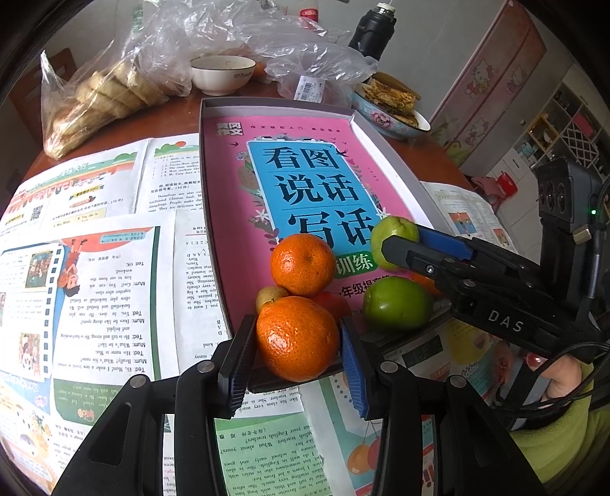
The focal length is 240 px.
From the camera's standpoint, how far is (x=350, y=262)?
0.191 meters

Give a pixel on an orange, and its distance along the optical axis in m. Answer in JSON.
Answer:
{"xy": [299, 337], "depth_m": 0.096}

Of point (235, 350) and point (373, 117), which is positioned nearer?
point (235, 350)

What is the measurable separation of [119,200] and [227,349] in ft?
0.610

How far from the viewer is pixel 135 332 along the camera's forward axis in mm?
127

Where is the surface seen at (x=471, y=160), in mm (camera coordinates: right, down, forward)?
(1797, -1060, 1813)

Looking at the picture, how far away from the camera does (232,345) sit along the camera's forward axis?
9.0 cm

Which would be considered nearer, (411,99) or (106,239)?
(106,239)

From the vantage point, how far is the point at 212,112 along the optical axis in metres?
0.235

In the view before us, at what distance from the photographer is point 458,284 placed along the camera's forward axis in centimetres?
9.9

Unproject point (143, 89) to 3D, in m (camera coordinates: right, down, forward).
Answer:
(-0.218, -0.238, 0.205)

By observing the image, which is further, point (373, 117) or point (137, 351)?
point (373, 117)

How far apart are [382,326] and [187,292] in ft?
0.447

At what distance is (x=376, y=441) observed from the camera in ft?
0.432

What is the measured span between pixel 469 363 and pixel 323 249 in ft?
0.669

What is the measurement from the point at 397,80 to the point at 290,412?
1.518 m

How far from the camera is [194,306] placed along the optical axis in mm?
150

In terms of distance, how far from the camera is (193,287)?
0.512 ft
